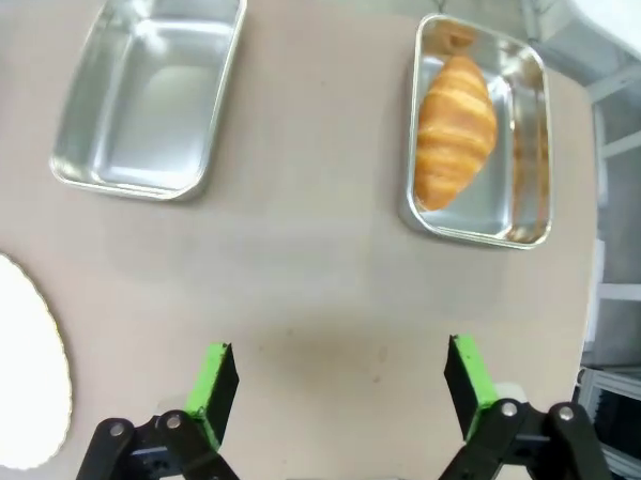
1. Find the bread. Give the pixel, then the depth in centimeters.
(454, 130), 27.7 cm
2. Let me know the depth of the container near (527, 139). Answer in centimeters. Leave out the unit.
30.6
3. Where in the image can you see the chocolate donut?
Not in view.
